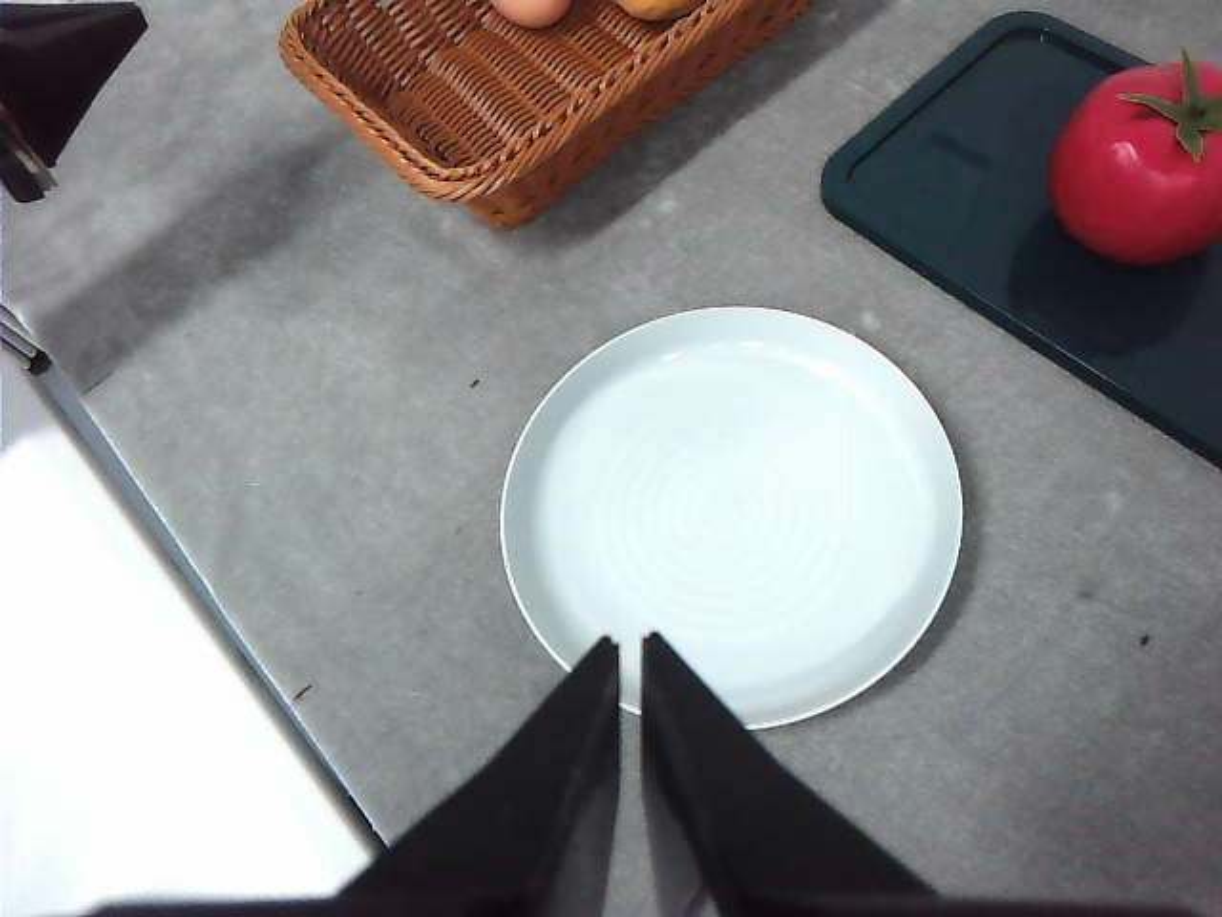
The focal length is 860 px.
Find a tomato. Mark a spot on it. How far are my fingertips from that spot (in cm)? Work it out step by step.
Where the fingertips would meet: pixel (633, 662), depth: about 12.3 cm
Tomato: pixel (1137, 170), depth: about 33.2 cm
Forward = object depth - fingertip depth = 33.2 - 12.3 = 20.9 cm
Right of the fingertips: about 19.5 cm
Down from the fingertips: about -13.9 cm
Total distance = sqrt(forward^2 + right^2 + down^2) = sqrt(20.9^2 + 19.5^2 + (-13.9)^2) = 31.8 cm
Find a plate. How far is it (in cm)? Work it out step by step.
Position in the image: (730, 509)
Opposite edges: (506, 475), (960, 553)
Size in the image = sqrt((960 - 506)^2 + (553 - 475)^2) = 461 px
Actual size: about 18.7 cm
Depth = focal length * actual size / size in the image = 860 * 18.7 / 461 = 34.9 cm
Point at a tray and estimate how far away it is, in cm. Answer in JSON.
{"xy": [974, 201], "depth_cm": 40.8}
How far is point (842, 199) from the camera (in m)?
0.42
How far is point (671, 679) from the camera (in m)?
0.10
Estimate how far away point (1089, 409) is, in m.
0.36
